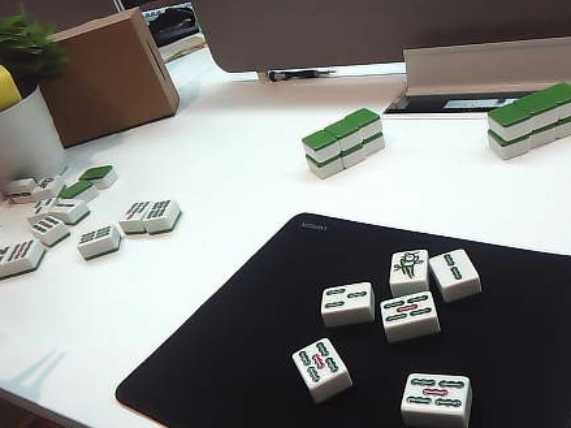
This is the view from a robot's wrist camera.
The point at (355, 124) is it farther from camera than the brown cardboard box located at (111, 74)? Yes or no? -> No
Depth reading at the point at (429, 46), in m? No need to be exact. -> Roughly 0.89 m.
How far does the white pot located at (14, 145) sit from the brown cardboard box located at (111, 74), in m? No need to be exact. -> 0.21 m or so.
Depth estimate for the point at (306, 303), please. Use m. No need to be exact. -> About 0.55 m from the camera.
